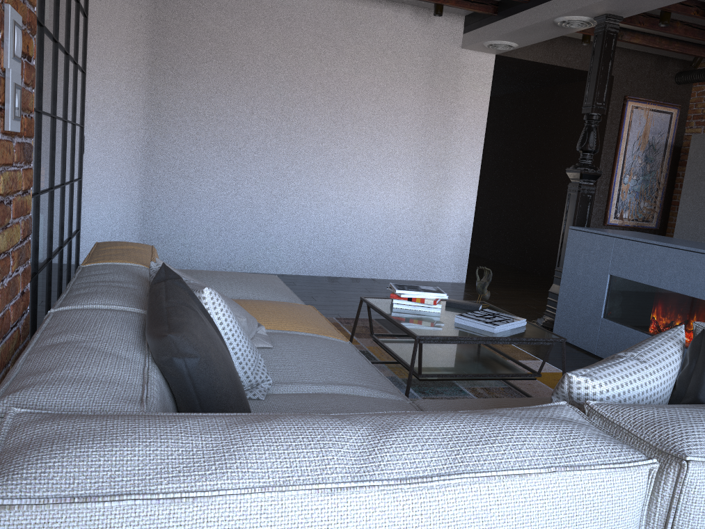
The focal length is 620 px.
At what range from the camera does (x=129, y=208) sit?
5589mm

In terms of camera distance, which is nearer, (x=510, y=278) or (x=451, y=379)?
(x=451, y=379)

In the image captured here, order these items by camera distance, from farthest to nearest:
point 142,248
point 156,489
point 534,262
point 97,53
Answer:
point 534,262 → point 97,53 → point 142,248 → point 156,489

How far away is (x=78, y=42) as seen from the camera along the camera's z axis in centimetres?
406

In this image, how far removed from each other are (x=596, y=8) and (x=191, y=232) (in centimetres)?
386

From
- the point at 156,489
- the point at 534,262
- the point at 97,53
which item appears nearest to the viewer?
the point at 156,489

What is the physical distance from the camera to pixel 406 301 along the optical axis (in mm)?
3132

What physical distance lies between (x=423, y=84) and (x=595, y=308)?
3065mm

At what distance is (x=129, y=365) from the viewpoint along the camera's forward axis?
1232 mm

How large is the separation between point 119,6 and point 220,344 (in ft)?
15.7

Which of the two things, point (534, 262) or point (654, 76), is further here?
point (534, 262)

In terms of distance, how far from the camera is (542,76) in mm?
7335

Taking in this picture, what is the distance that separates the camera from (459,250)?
6669 mm

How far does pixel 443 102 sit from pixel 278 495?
19.4 feet

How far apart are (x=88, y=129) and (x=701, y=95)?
6573 millimetres

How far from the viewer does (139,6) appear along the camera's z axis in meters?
5.33

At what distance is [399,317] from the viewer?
9.60 ft

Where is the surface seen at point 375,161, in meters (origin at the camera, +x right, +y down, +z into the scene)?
(0.23, -1.03, 6.21)

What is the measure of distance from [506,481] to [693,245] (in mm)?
3357

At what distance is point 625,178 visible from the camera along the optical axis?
23.2 feet

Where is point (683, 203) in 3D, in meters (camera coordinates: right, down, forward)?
(3.42, -0.63, 6.38)

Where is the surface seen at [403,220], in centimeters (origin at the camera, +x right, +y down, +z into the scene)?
(53, -45, 641)

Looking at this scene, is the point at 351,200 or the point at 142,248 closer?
the point at 142,248
